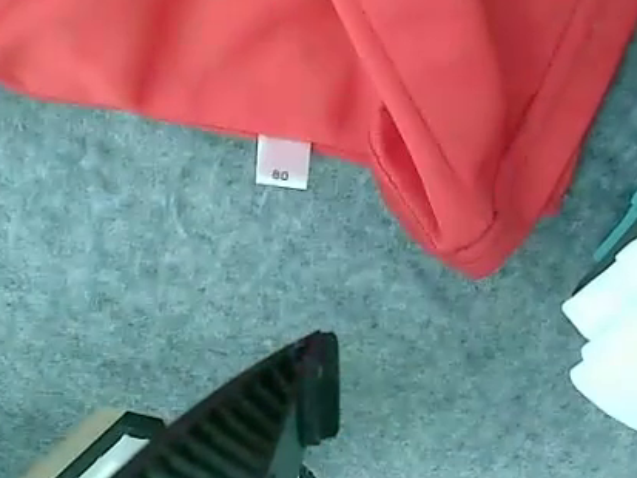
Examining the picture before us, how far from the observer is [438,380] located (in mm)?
241

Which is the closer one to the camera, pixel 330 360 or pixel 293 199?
pixel 330 360

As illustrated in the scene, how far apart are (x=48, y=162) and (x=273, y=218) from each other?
69mm

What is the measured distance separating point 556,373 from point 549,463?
0.041 m

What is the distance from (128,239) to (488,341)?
0.403 ft

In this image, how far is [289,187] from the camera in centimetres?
21.6

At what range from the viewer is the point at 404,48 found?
157mm

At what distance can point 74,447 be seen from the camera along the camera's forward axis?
0.271 metres

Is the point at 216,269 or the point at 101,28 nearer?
the point at 101,28

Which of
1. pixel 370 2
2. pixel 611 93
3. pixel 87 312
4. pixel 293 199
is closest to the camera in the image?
pixel 370 2

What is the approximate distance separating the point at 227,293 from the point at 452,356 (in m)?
0.079

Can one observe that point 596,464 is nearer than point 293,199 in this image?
No

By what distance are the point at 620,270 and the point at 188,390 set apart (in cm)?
15.6

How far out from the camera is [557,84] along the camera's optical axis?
0.598 ft

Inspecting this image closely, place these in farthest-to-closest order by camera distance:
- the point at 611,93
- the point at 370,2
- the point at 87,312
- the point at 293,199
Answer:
the point at 87,312 → the point at 293,199 → the point at 611,93 → the point at 370,2

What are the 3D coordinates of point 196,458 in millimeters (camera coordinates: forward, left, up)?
(98, 17, -30)

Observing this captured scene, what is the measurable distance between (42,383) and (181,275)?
71 mm

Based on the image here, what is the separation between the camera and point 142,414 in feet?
0.857

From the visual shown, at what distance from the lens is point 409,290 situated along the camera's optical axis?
8.92 inches

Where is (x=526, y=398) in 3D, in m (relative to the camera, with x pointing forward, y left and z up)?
(0.241, -0.074, -0.057)

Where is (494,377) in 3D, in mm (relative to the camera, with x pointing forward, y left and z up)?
(238, -61, -48)

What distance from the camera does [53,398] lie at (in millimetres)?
263

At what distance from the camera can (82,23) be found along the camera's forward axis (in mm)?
199
